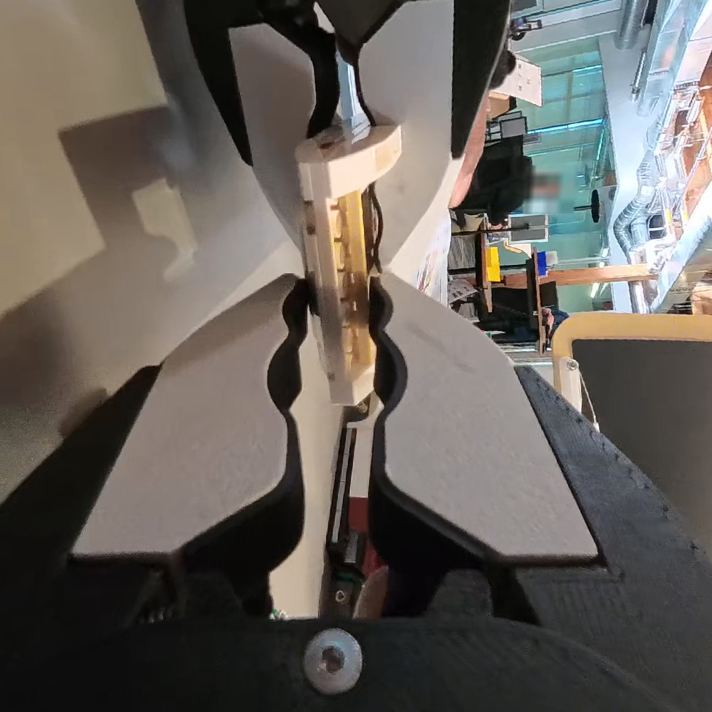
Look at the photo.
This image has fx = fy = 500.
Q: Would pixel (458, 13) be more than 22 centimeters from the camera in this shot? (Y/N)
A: N
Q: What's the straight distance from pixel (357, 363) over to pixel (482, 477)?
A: About 6 centimeters
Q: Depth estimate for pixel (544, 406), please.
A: About 9 centimeters
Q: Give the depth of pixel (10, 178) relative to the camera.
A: About 11 centimeters
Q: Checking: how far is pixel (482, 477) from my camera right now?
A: About 8 centimeters
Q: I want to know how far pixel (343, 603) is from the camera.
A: About 27 centimeters
